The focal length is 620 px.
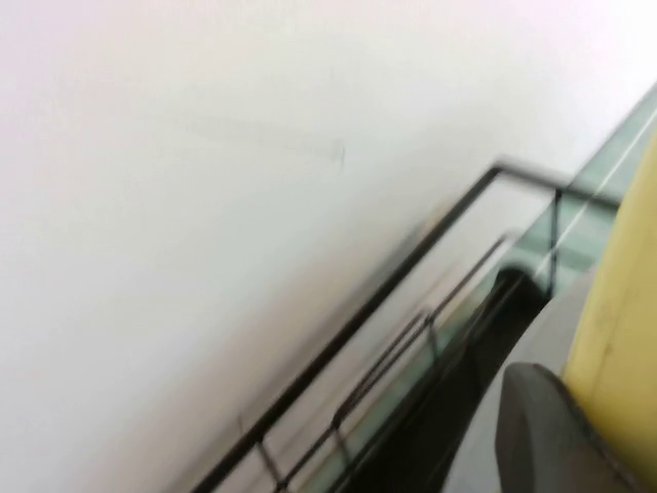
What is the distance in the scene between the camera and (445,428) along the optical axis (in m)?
0.404

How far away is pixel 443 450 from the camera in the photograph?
15.53 inches

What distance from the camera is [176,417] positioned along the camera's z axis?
306 mm

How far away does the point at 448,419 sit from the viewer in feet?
1.339

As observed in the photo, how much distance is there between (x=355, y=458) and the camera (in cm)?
41.3

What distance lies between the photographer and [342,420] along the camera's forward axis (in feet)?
1.319

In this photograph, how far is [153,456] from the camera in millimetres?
303

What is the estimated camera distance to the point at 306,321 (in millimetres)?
348

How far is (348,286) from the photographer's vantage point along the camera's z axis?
0.364 meters
